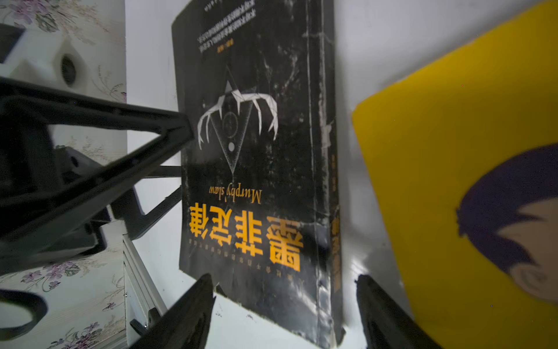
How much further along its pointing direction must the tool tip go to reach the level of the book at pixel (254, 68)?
approximately 77 millimetres
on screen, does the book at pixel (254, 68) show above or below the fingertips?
above
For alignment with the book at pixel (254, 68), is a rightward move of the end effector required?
no
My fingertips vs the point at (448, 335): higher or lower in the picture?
higher
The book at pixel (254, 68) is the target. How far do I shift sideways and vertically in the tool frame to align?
left: 18 millimetres, then up: 88 millimetres
